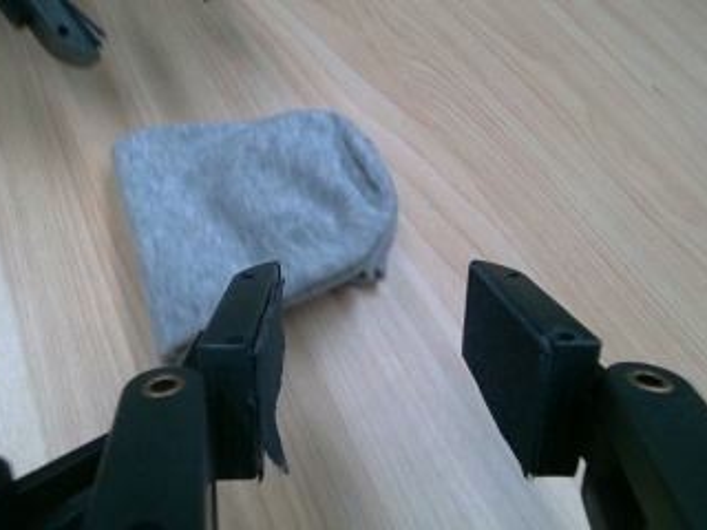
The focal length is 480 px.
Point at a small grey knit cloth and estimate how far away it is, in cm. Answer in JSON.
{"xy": [252, 193], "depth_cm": 15.2}
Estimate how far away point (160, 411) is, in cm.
6.2
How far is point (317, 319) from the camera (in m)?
0.161
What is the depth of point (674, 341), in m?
0.185
